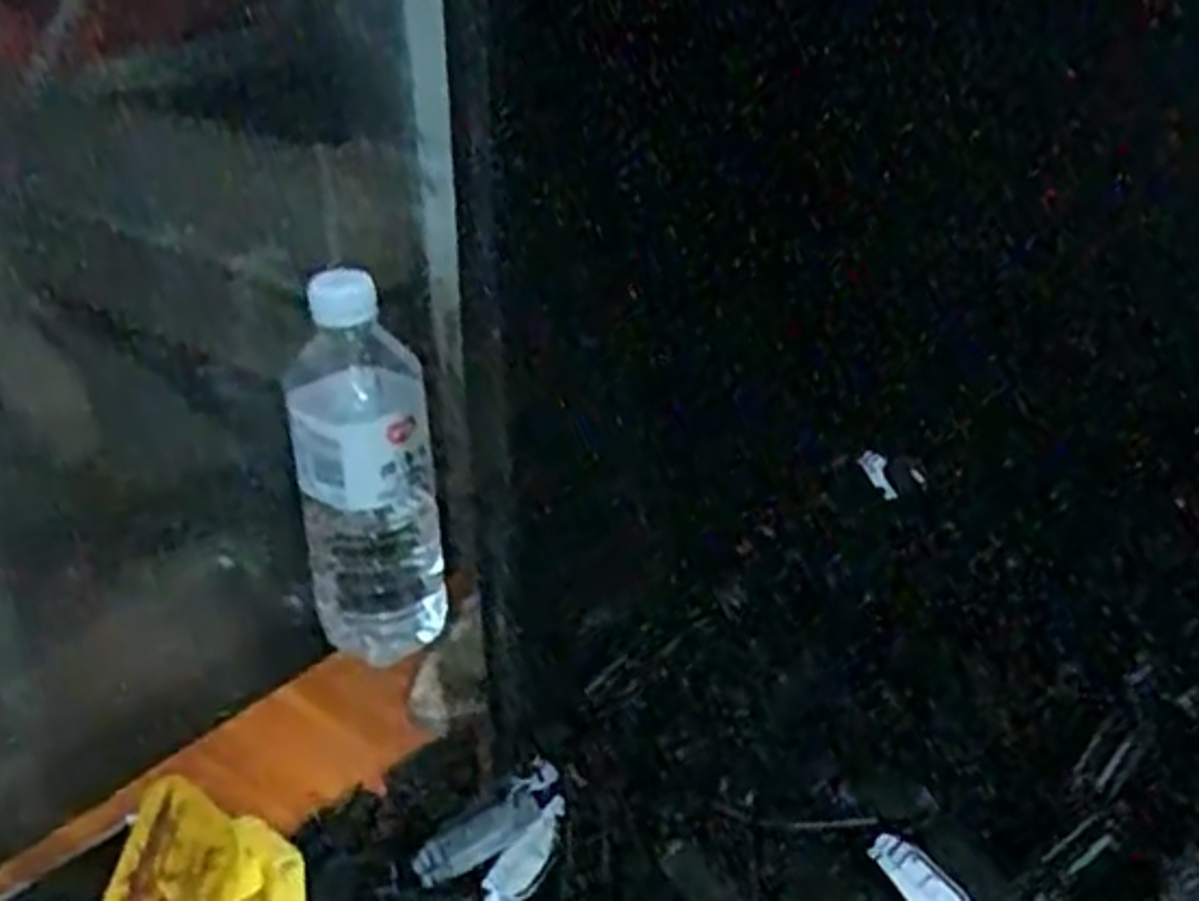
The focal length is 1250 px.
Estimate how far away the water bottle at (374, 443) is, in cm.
66.3
